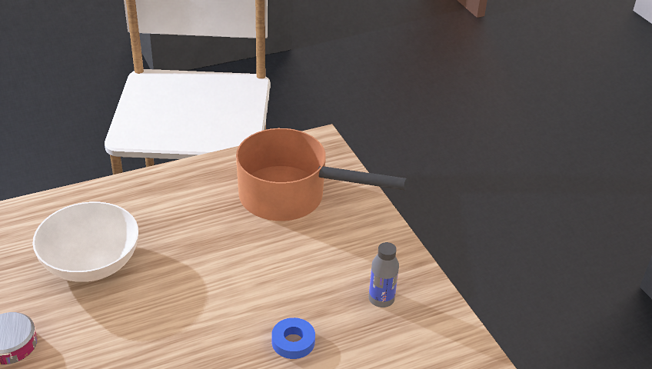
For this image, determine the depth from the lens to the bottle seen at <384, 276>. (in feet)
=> 4.7
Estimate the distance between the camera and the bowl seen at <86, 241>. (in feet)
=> 5.1
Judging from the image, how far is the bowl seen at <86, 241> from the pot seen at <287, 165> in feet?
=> 1.4
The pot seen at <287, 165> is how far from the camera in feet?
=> 5.8
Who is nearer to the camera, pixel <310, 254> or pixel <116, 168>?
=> pixel <310, 254>
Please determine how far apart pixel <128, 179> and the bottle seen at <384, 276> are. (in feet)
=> 1.9
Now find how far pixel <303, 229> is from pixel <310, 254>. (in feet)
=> 0.2
